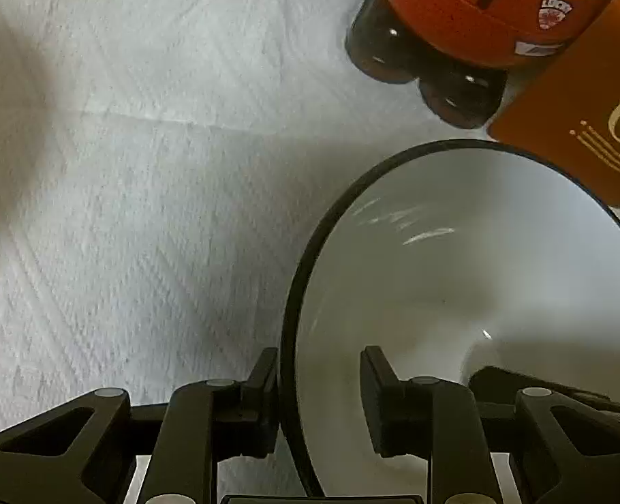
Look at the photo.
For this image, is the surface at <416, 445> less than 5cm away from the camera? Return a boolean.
false

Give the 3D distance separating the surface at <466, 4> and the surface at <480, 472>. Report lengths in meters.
0.165m

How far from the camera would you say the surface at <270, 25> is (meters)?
0.221m

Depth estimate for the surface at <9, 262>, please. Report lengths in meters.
0.168m

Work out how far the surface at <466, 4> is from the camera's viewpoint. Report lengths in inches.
6.7in

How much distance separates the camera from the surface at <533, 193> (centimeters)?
15.8cm

